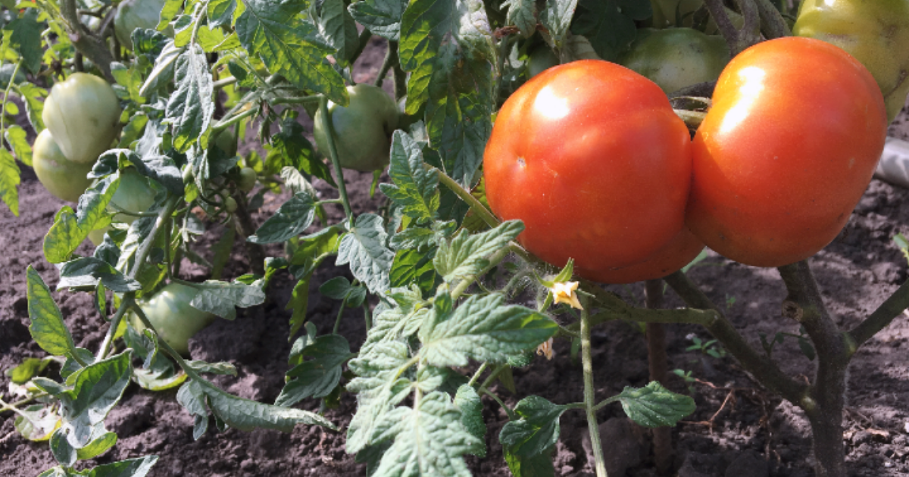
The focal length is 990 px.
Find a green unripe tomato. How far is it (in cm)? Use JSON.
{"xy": [676, 57], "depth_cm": 46.3}
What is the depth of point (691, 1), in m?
0.509
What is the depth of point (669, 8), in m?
0.514
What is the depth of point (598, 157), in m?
0.377
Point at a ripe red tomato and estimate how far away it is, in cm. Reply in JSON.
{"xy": [785, 151], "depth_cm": 36.9}
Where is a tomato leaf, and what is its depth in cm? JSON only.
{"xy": [482, 332], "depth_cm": 34.3}
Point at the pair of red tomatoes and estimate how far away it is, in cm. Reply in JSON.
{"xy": [674, 182], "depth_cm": 38.3}
